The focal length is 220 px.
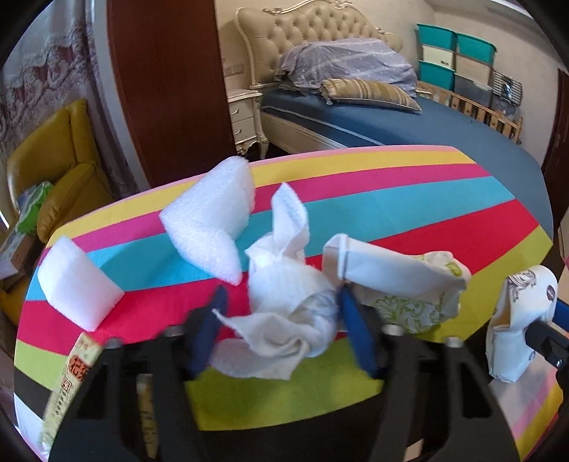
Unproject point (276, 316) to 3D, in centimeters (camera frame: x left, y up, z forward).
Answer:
(0.3, -3.5, 8.9)

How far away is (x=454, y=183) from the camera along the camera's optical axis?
23.1cm

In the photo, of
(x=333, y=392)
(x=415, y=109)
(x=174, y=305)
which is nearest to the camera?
(x=333, y=392)

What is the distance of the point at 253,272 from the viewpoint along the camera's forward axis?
112 millimetres

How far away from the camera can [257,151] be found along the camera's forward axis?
1.506m

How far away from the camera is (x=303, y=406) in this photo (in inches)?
3.64

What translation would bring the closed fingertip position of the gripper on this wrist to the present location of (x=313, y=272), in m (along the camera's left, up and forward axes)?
(-0.014, 0.016, -0.026)

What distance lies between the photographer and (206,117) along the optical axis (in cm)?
46.8

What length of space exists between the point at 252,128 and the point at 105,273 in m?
1.417

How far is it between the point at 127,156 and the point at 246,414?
142.6cm

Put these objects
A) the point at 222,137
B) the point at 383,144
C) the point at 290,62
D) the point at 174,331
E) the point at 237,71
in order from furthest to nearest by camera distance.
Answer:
the point at 237,71 > the point at 290,62 > the point at 383,144 > the point at 222,137 > the point at 174,331

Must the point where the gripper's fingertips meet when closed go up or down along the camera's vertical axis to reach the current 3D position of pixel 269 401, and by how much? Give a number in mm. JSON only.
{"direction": "down", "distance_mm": 59}

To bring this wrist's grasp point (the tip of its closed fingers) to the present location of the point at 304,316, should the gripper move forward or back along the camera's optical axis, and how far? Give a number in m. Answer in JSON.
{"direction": "back", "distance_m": 0.036}

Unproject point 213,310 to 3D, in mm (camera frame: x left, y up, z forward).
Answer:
(32, -34, 91)

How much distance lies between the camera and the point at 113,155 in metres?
1.082

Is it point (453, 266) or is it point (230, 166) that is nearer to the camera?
point (453, 266)

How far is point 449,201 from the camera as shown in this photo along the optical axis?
20.4cm

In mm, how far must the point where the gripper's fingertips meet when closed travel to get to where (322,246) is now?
57

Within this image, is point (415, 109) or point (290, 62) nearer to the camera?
point (415, 109)

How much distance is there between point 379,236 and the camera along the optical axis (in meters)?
0.175

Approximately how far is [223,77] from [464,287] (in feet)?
1.928

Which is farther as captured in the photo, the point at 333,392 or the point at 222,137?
the point at 222,137

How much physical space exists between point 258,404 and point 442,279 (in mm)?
117

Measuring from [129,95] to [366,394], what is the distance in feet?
2.009

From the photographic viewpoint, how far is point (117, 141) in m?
1.035

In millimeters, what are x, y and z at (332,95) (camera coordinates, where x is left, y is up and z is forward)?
(-243, 694, 933)

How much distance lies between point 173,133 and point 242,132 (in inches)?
38.91
